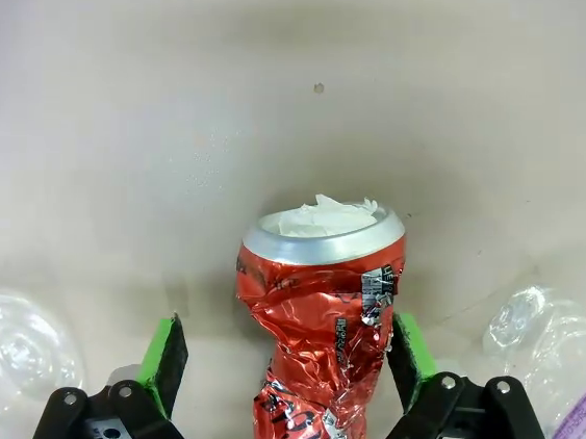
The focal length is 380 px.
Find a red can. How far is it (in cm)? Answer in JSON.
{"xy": [325, 324], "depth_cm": 11.1}
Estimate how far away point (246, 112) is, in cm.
13.3
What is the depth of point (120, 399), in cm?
8.8
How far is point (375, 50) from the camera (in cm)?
12.6
